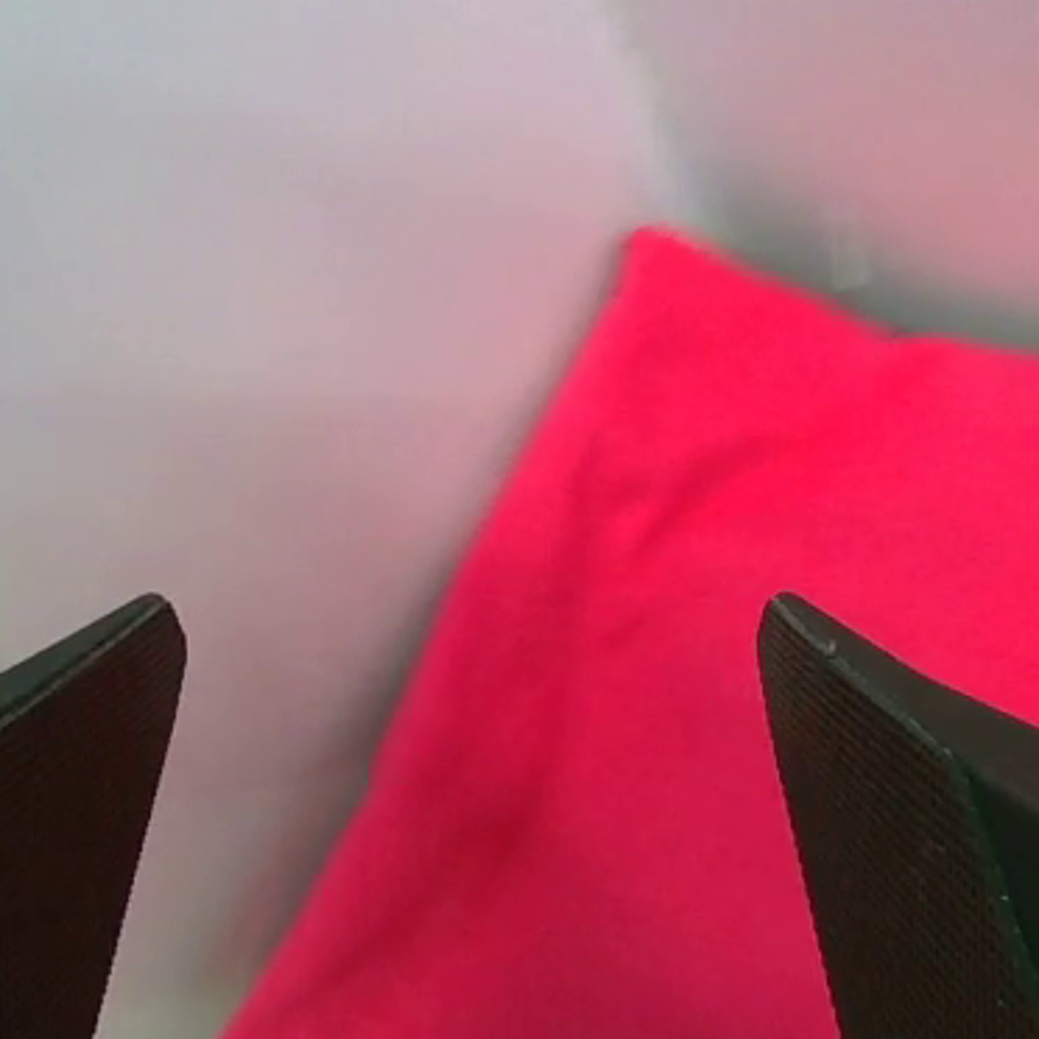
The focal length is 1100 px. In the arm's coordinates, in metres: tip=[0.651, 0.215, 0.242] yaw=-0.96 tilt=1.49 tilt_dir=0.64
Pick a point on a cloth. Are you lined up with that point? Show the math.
Cloth: at (548, 939)
Spot straight below the gripper: (636, 795)
Offset right in the picture ≈ -0.020 m
Offset up in the picture ≈ -0.025 m
Picture right, in the arm's axes = (cos(yaw), sin(yaw)) = (cos(-0.96), sin(-0.96)) = (0.574, -0.819)
Picture up, in the arm's axes = (-sin(yaw), cos(yaw)) = (0.819, 0.574)
Move = offset right · picture right + offset up · picture up = -0.020 · (0.574, -0.819) + (-0.025) · (0.819, 0.574) = (-0.032, 0.002) m
Target = tip + move = (0.651, 0.215) + (-0.032, 0.002) = (0.619, 0.217) m
Length of the move = √((-0.032)² + 0.002²) = 0.032 m
Lined up (within 0.02 m)? 0.032 ≥ 0.02, so no
